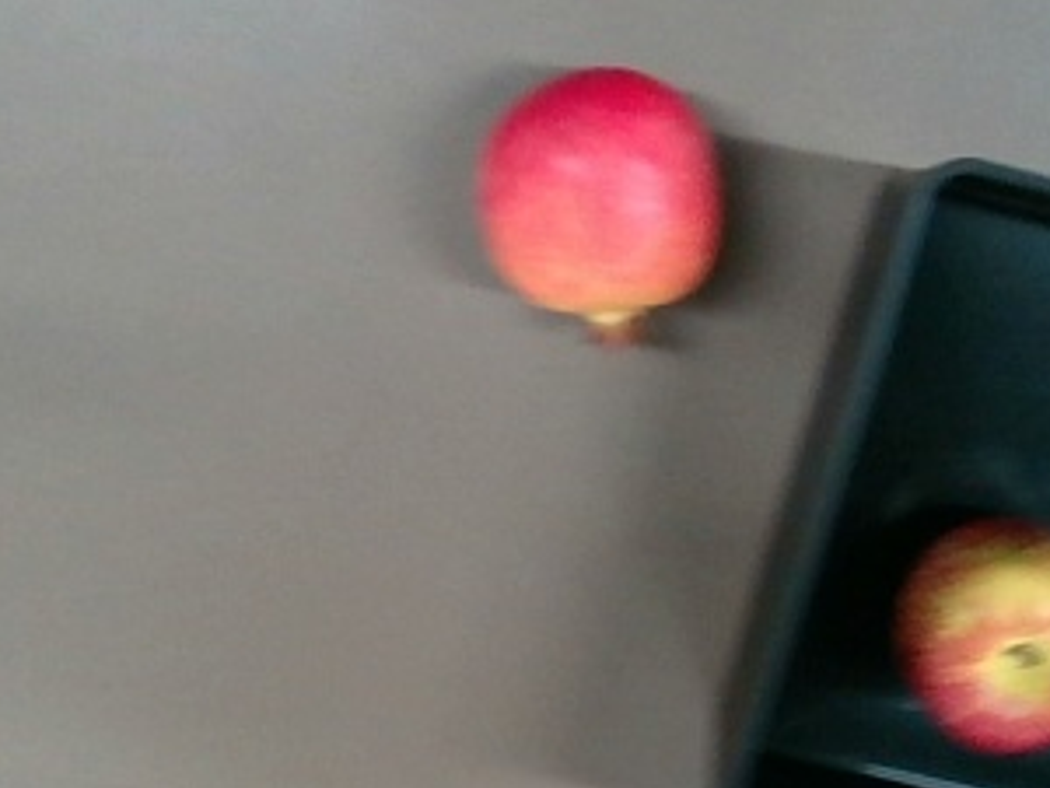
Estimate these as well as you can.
Query: If this image had been mistakenly mirrored left-to-right, on which side of the pomegranate seen at x=596, y=183 would the apple seen at x=1009, y=621 appear, right or left?
Result: left
Query: Viewing this image upside down (turned, not mirrored), which side of the pomegranate seen at x=596, y=183 is the apple seen at x=1009, y=621 on, left or right?
Result: left
